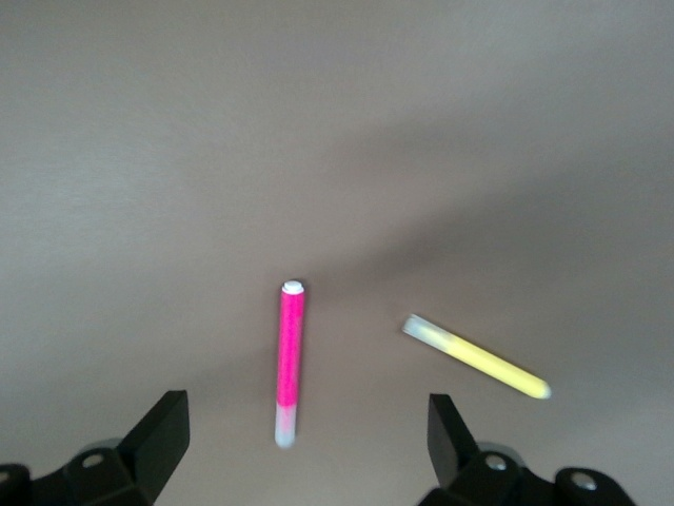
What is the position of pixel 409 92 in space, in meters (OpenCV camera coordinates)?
(0.046, -0.106, 0.266)

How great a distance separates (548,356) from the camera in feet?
1.07

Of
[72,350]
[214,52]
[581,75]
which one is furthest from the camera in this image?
[72,350]

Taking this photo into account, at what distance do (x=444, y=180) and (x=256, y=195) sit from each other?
0.427ft

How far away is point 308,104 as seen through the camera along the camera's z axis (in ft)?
0.86

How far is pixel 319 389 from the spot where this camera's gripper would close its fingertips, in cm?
15.9

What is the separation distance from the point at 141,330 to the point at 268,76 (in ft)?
0.65

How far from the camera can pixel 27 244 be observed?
0.892ft

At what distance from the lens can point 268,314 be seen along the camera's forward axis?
0.976ft

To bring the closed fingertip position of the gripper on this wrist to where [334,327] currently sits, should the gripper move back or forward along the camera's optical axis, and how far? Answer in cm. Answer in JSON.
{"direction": "forward", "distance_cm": 14.0}

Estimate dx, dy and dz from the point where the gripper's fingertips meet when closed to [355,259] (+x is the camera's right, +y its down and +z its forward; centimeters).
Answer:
(2.2, -5.6, 12.8)

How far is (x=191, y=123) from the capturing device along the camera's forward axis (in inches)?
10.27

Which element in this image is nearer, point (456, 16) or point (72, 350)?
point (456, 16)

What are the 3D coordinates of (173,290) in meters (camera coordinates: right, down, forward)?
(-0.118, 0.025, 0.288)

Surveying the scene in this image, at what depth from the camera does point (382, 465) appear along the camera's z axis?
13.36 inches

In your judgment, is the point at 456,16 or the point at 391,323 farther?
the point at 391,323

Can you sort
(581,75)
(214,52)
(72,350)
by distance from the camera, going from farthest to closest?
(72,350) > (581,75) > (214,52)

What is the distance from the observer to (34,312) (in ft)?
0.93

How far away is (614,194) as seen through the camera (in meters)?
0.29

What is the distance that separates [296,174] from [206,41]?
0.319 feet

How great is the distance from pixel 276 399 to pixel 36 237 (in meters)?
0.20

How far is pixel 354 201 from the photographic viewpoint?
11.09 inches

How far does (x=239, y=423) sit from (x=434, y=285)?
18.5 centimetres

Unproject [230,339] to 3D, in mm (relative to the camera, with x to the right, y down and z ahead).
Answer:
(-81, 63, 300)

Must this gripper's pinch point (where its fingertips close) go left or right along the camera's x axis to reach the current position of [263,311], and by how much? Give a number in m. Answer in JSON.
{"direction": "left", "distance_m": 0.044}

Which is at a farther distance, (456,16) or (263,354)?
(263,354)

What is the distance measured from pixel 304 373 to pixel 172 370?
99mm
